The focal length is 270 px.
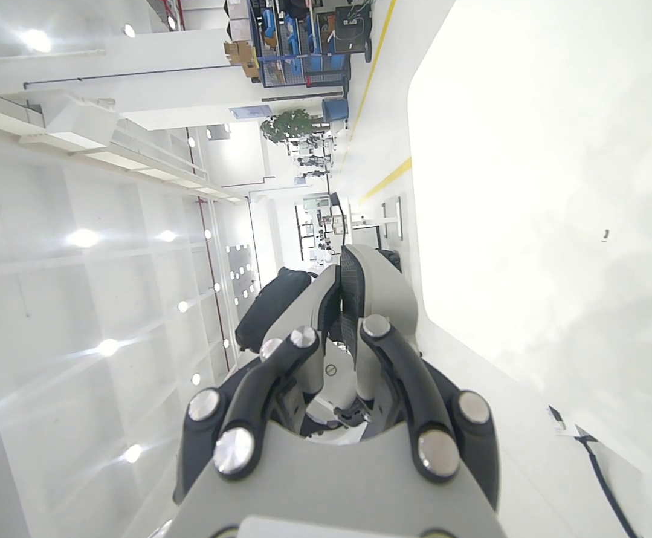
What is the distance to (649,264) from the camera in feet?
0.651

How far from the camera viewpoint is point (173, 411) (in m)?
5.717

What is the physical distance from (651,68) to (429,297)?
1.776 feet

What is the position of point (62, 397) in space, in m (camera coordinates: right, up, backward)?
(-3.691, -1.800, -4.090)

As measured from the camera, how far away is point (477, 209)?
1.372 ft

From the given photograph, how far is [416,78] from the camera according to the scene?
0.585 m

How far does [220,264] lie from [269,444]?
8.233 m

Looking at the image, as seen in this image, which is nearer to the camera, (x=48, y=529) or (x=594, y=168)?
(x=594, y=168)

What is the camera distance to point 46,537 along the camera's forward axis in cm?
365.1

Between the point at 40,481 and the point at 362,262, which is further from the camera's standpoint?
the point at 40,481

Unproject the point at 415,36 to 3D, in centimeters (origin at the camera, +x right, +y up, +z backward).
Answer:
(69.4, 178.6, -197.1)

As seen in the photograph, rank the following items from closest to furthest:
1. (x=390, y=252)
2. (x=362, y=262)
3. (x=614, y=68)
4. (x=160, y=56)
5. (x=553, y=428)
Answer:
(x=362, y=262) → (x=614, y=68) → (x=553, y=428) → (x=390, y=252) → (x=160, y=56)

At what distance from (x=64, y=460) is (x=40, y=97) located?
5.037 meters

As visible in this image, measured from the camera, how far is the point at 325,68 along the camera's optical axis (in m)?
4.254

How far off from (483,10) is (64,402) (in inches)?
230.33

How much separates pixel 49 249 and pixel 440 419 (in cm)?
580.9

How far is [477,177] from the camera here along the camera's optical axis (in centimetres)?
40.4

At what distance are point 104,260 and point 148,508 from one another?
4.277 m

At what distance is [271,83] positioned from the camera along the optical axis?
14.900 feet

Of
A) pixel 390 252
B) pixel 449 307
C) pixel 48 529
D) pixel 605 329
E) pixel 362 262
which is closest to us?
pixel 362 262

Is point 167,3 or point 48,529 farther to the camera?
point 167,3

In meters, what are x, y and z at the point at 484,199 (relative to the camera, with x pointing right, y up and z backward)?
(0.245, 0.106, -0.394)

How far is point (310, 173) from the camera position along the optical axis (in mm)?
7211
